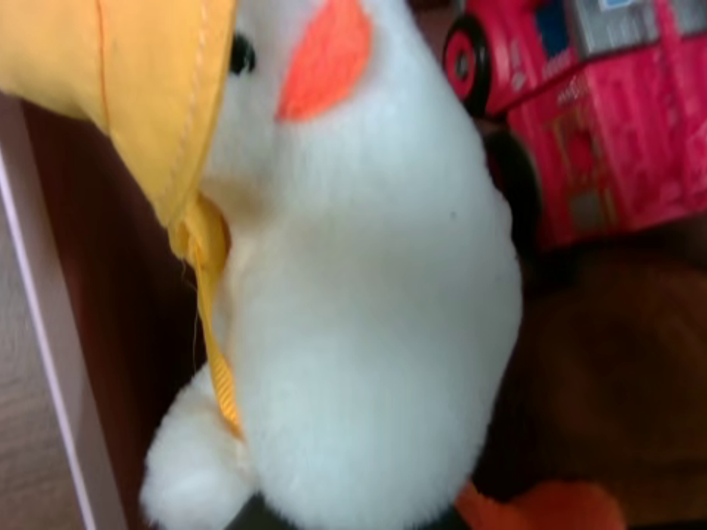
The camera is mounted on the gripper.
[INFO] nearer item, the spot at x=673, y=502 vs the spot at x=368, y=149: The spot at x=368, y=149
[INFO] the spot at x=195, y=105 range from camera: 63 millimeters
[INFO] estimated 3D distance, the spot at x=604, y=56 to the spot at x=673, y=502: 116 millimeters
